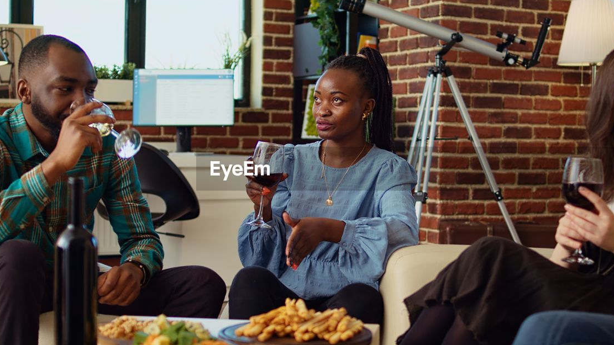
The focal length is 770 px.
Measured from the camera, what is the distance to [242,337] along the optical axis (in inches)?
50.9

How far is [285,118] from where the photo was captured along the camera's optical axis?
497 centimetres

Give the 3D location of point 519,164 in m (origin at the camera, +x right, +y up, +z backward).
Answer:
(1.14, 0.04, -4.14)

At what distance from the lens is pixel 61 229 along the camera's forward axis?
6.12 feet

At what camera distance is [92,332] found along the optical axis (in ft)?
3.87

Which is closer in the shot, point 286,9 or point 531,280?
point 531,280

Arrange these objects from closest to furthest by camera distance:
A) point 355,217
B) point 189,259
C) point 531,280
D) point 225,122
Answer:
point 531,280 → point 355,217 → point 189,259 → point 225,122

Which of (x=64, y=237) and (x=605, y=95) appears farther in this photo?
(x=605, y=95)

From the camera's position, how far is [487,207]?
407cm

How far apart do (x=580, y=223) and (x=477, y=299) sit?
24cm

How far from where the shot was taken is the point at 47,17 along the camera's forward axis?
15.2 feet

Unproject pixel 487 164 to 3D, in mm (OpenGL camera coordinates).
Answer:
(884, 38, -3785)

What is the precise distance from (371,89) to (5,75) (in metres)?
2.96

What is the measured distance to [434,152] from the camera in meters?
3.96

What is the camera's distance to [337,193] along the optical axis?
2.05 meters

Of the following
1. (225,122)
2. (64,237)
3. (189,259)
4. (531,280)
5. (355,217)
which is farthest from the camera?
(225,122)

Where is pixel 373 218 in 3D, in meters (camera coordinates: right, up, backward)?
(0.17, -0.12, -1.95)

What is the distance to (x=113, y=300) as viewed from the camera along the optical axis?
1693 mm

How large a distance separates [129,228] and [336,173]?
0.56 m

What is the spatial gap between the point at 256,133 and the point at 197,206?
5.26ft

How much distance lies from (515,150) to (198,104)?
5.79 ft

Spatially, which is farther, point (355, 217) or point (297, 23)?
point (297, 23)

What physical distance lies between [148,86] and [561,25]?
7.52 feet
